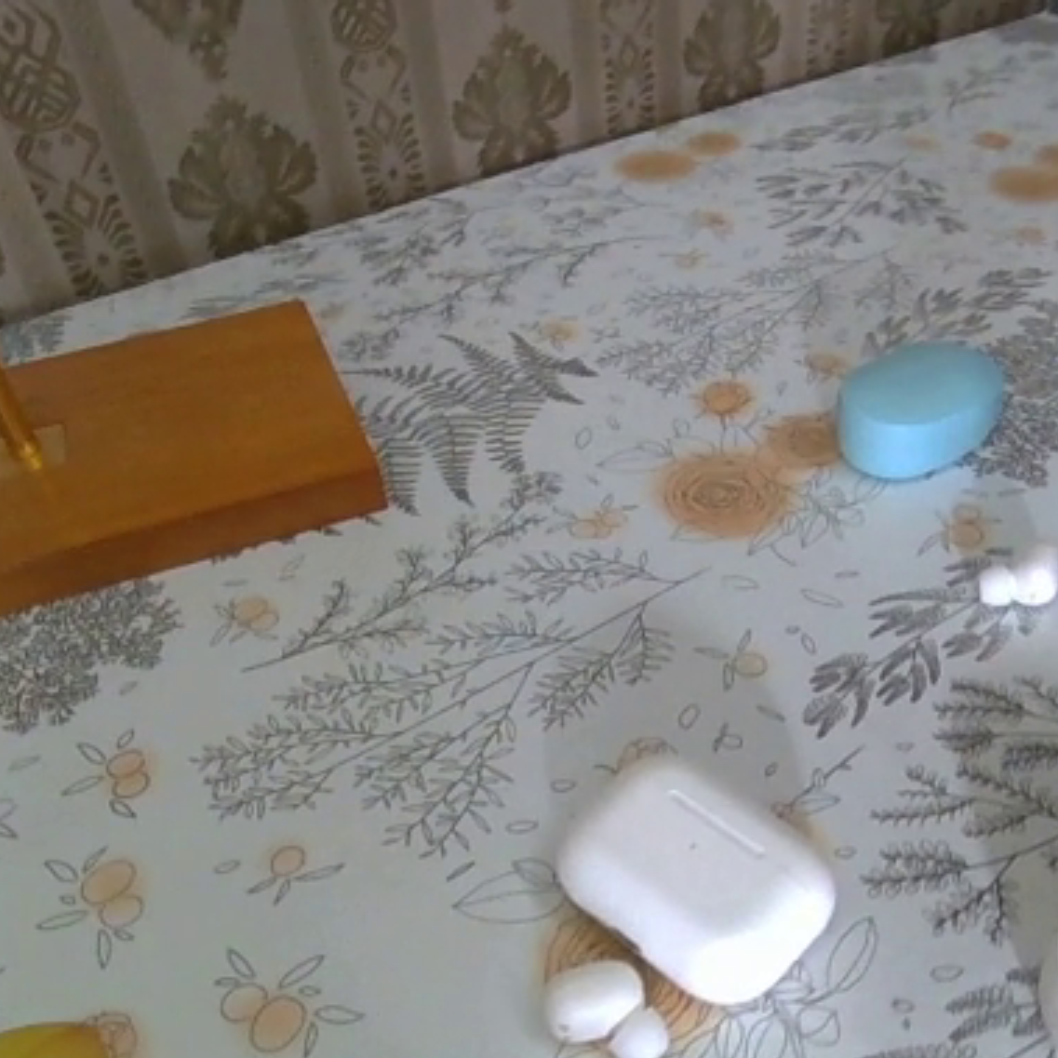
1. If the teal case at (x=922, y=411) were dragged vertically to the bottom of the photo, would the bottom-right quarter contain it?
yes
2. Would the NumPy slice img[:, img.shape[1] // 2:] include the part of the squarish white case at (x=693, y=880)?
yes
